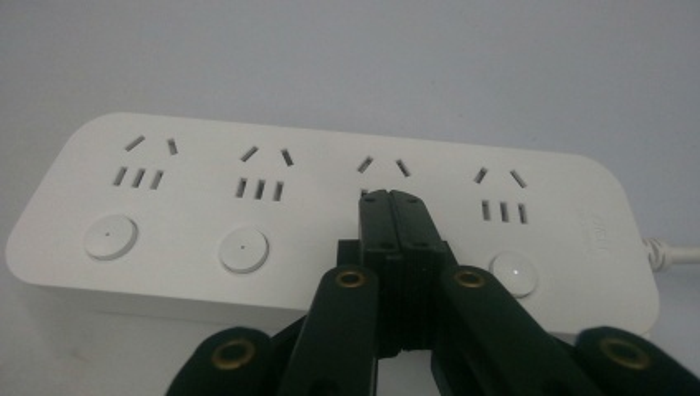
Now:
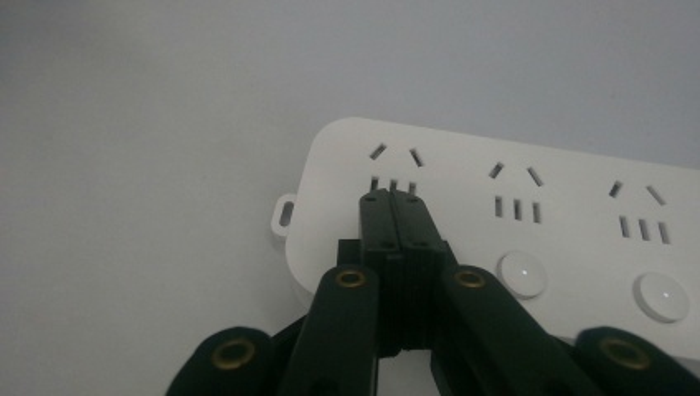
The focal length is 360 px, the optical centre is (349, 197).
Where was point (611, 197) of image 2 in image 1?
[360, 172]
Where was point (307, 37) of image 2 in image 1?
[140, 43]
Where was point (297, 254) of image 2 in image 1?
[21, 245]
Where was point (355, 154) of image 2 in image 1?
[112, 147]
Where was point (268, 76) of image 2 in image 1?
[90, 82]
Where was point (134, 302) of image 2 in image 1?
out of view
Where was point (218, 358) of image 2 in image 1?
on the gripper
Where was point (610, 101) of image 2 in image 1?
[430, 87]
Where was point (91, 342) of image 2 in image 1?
out of view
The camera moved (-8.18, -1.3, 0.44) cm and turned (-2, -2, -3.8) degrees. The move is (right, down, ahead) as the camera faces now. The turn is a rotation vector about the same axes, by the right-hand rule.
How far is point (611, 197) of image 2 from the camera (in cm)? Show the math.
In image 1: (360, 172)
Lens distortion: small
Without the rotation = (360, 172) rotated by (2, 2, 3.8) degrees = (375, 160)
Shift in x = 375 - 611 = -236 px
Pixels from centre = 375 - 349 = 26 px
Depth = (focal length * move right - pixels from centre * move ahead) / shift = (360 * (-8.18) - 26 * 0.44) / (-236) = (-2944.8 - 11.44) / (-236) = -2956.24 / (-236) = 12.5 cm
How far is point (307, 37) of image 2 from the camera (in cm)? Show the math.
In image 1: (140, 43)
Lens distortion: small
Without the rotation = (140, 43) rotated by (2, 2, 3.8) degrees = (164, 18)
Shift in x = 164 - 307 = -143 px
Pixels from centre = 164 - 349 = -185 px
Depth = (focal length * move right - pixels from centre * move ahead) / shift = (360 * (-8.18) - (-185) * 0.44) / (-143) = (-2944.8 - (-81.4)) / (-143) = -2863.4 / (-143) = 20.0 cm
